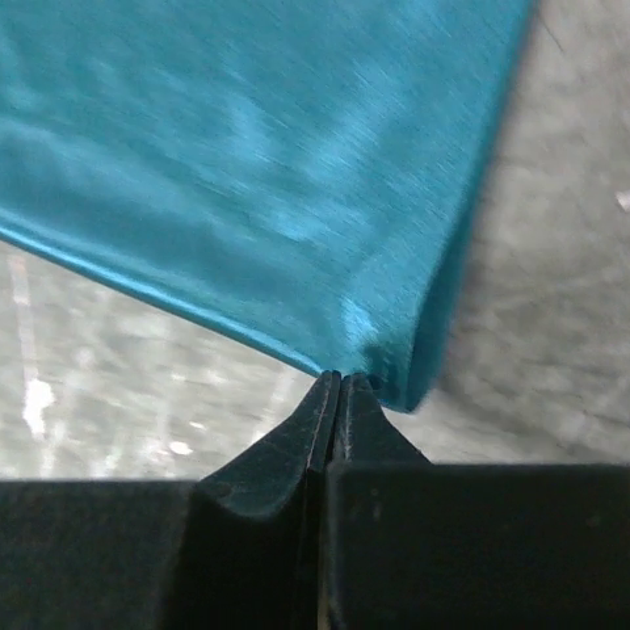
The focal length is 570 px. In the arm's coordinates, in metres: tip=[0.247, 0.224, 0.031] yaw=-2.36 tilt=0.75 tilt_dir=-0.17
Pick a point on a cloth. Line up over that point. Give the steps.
Cloth: pixel (223, 150)
Going straight down, the gripper lands at: (375, 363)
Gap right in the image ≈ -0.048 m
Gap up in the image ≈ 0.059 m
Image right, in the arm's axes = (cos(yaw), sin(yaw)) = (cos(-2.36), sin(-2.36)) = (-0.710, -0.704)
Image up, in the arm's axes = (-sin(yaw), cos(yaw)) = (0.704, -0.710)
Move = gap right × image right + gap up × image up = -0.048 × (-0.710, -0.704) + 0.059 × (0.704, -0.710) = (0.076, -0.008) m
New position = tip + move = (0.247, 0.224) + (0.076, -0.008) = (0.323, 0.216) m
Distance to move = √(0.076² + (-0.008)²) = 0.076 m
Lined up already (within 0.02 m)? 0.076 ≥ 0.02, so no
